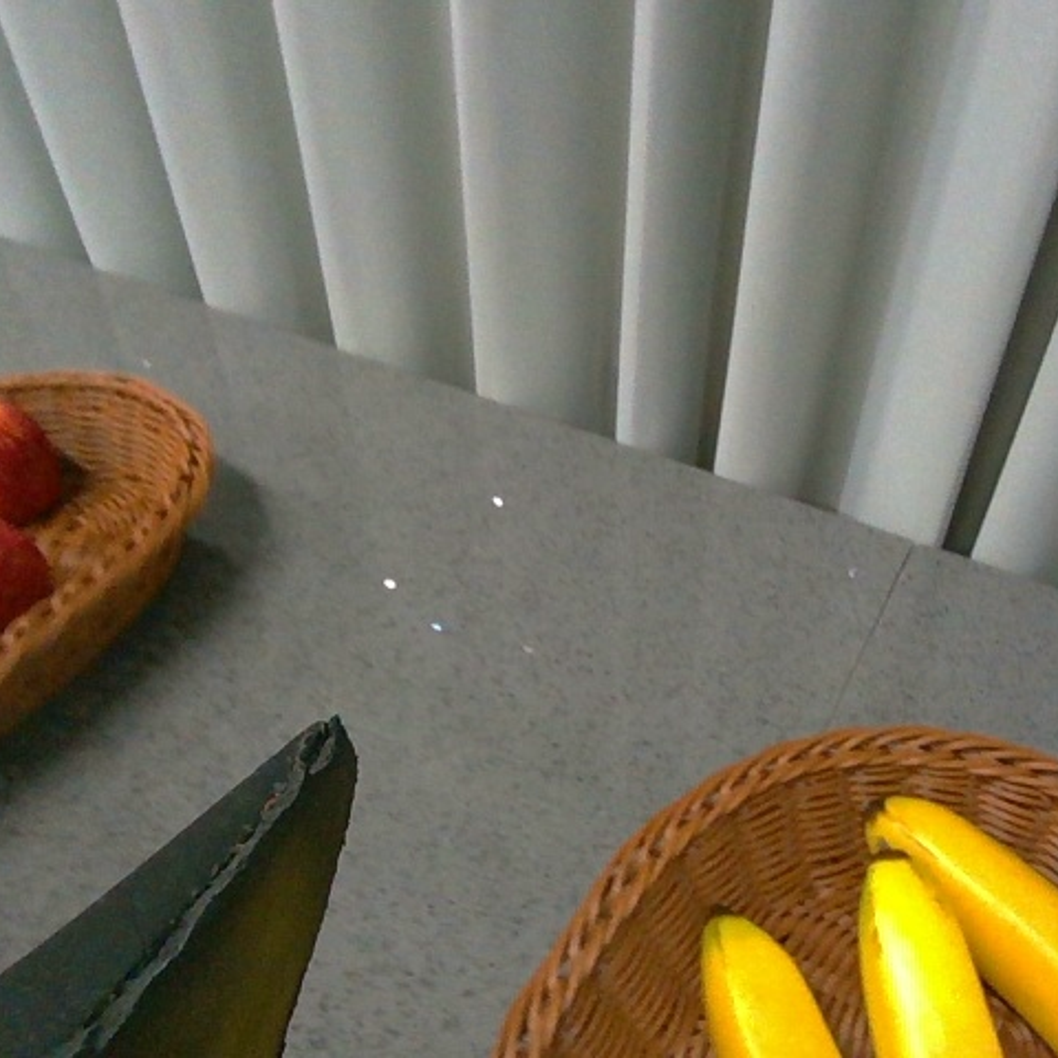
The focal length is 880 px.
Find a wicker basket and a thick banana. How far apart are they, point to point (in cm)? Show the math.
Wicker basket: pixel (137, 450), depth: about 53.1 cm
Thick banana: pixel (926, 1008), depth: about 25.2 cm
Difference across the image: about 42.5 cm
Depth difference = 53.1 - 25.2 = 27.9 cm
Straight-line distance = sqrt(difference across the image^2 + depth difference^2) = sqrt(42.5^2 + 27.9^2) = 50.8 cm
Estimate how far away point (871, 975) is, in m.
0.272
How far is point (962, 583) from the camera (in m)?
0.522
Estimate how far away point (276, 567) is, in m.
0.510
